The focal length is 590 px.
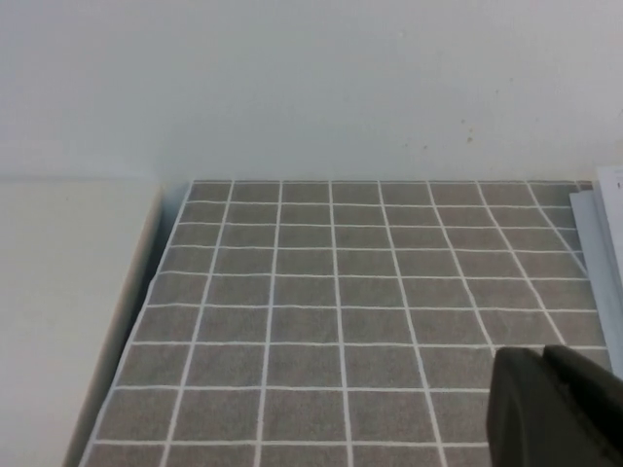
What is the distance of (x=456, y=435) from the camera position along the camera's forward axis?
0.329m

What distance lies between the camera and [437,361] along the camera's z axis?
1.244ft

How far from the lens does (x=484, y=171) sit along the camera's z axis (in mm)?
605

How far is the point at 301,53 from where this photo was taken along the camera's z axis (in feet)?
1.762

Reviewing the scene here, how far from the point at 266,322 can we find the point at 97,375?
11.5cm

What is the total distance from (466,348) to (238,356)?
0.495 ft

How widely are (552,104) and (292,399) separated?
392 millimetres

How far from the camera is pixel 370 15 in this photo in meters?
0.519

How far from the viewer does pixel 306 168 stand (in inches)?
23.75

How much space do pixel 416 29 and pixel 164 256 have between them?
29.8cm

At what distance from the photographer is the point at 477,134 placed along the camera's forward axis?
0.582m

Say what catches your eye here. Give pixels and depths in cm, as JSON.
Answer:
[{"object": "pale bare tabletop", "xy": [58, 312], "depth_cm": 42.9}]

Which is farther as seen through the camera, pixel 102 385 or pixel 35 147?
pixel 35 147

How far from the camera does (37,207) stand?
0.570 m

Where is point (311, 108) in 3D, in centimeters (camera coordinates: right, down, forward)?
(0.3, -12.8, 56.6)

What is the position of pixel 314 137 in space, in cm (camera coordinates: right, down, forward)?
(0.7, -10.3, 58.4)

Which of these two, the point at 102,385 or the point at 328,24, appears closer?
the point at 102,385
